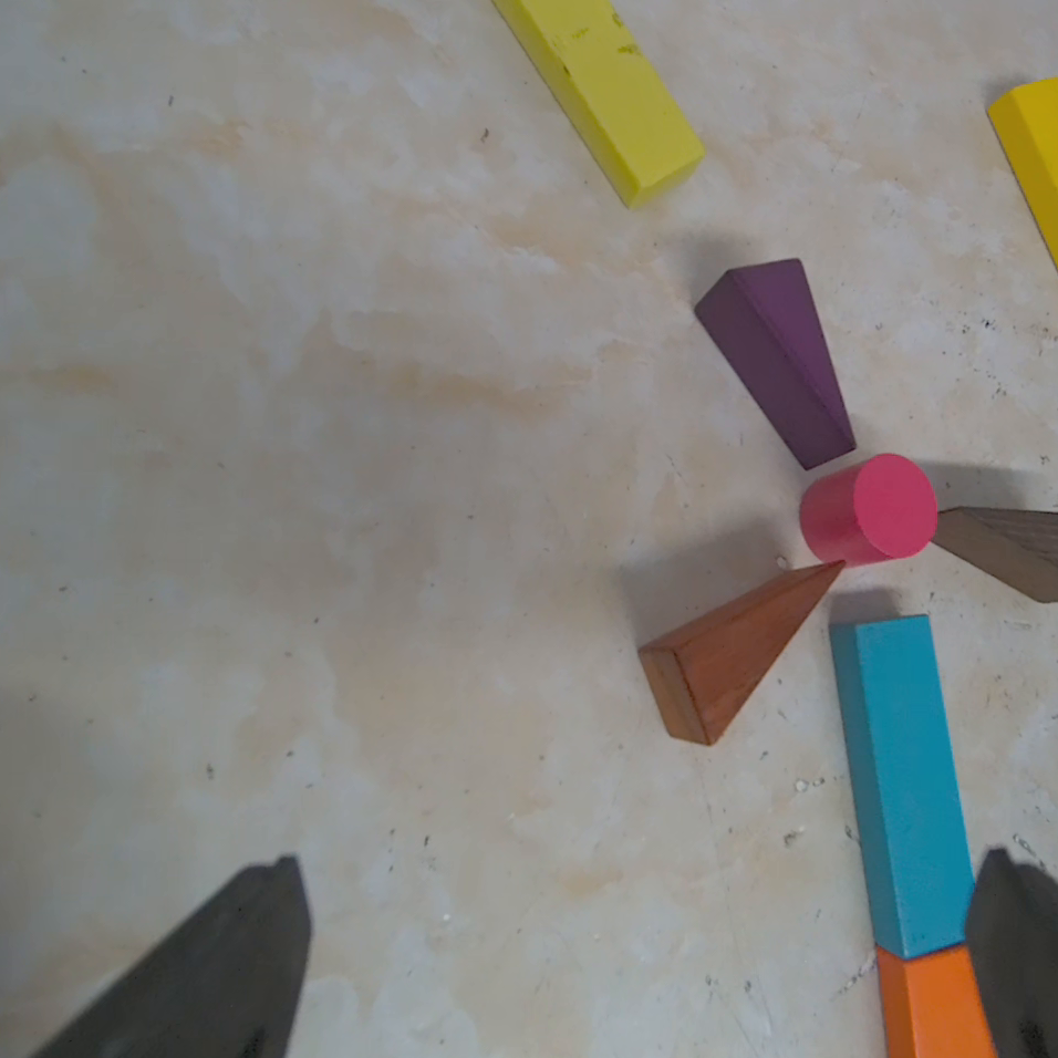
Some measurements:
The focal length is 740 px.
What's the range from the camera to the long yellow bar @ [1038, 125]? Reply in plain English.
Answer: Its depth is about 298 mm.
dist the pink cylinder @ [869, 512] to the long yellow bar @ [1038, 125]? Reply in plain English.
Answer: ~187 mm
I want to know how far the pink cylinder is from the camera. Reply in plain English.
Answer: Roughly 219 mm from the viewpoint.
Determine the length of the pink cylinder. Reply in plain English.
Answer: I make the pink cylinder about 40 mm.
